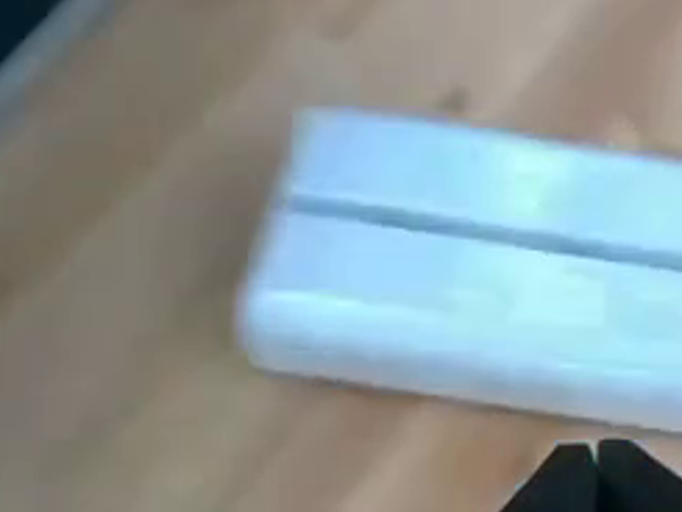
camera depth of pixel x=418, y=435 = 10.8 in.
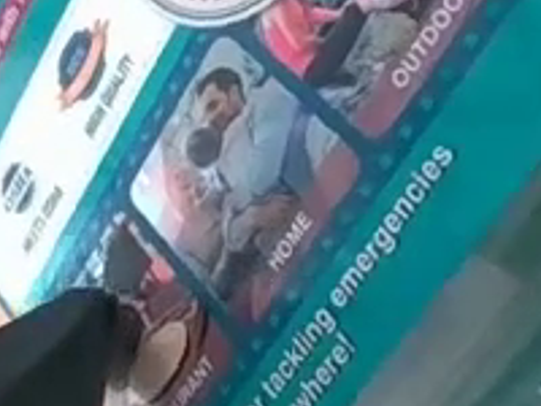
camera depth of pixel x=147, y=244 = 4.3 in.
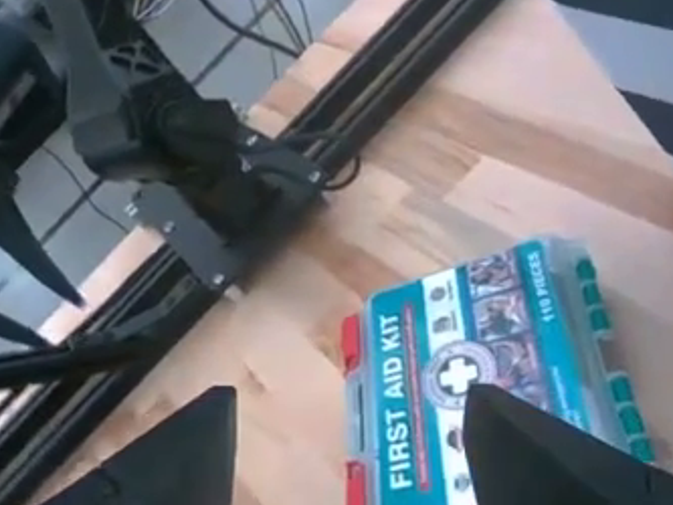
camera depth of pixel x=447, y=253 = 16.8 in.
